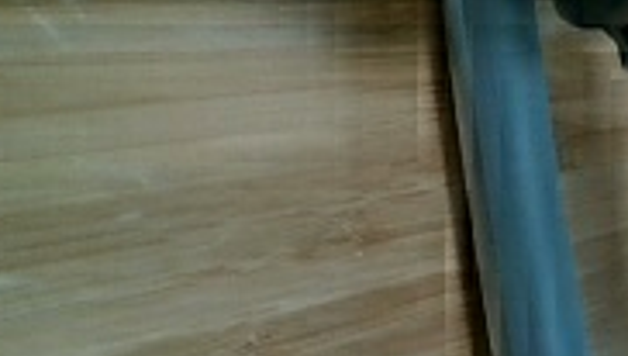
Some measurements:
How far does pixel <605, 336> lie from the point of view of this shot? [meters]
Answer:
0.212
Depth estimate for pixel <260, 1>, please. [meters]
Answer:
0.183
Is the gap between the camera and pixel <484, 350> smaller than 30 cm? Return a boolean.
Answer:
true
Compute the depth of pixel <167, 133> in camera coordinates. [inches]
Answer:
6.6
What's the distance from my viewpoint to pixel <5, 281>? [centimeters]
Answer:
15.1
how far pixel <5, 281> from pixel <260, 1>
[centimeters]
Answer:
6.3
